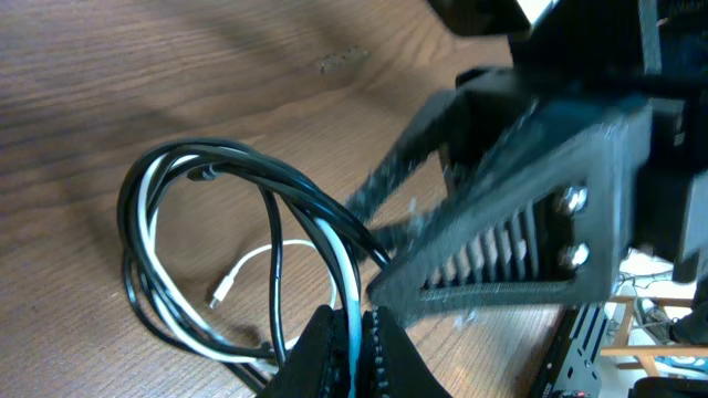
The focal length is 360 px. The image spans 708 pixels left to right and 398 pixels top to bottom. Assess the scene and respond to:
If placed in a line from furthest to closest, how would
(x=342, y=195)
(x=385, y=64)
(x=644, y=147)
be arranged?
(x=385, y=64) > (x=342, y=195) > (x=644, y=147)

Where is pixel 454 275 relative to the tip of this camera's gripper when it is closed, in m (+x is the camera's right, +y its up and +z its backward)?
(0.030, 0.011, -0.013)

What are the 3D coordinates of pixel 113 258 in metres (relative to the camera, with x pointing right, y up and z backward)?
(-0.161, -0.039, -0.235)

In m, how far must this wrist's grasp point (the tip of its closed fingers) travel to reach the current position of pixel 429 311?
0.025

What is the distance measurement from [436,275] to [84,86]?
28.5 centimetres

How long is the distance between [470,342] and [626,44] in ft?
1.110

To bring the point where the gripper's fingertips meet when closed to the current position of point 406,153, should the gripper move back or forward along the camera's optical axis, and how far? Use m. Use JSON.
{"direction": "forward", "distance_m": 0.048}

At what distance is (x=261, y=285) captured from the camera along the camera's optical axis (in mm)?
283

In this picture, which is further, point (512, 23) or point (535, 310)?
point (535, 310)

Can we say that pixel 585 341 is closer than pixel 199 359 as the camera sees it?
No

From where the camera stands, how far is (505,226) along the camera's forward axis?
0.107 metres

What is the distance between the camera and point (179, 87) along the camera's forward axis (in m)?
0.293

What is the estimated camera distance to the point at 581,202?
0.311ft

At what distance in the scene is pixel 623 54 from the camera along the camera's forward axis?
118mm

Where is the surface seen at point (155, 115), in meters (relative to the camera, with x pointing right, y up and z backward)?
(-0.156, 0.065, -0.276)

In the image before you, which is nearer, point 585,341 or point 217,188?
point 217,188

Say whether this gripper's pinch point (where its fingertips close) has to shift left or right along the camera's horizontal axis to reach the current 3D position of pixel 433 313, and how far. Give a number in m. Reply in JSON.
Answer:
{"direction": "right", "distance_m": 0.024}

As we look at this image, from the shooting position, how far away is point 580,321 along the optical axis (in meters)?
0.472

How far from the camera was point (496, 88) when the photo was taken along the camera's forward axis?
127 mm

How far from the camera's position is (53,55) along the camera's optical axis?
9.86 inches

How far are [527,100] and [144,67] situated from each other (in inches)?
11.41

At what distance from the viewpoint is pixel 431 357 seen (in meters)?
0.349

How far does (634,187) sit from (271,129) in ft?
0.931

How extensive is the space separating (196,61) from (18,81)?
0.391 ft

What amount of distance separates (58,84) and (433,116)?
0.866ft

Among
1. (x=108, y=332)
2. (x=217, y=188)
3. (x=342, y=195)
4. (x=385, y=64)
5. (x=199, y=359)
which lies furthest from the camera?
(x=385, y=64)

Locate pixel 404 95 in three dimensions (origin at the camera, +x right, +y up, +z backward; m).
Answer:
(0.058, 0.128, -0.444)
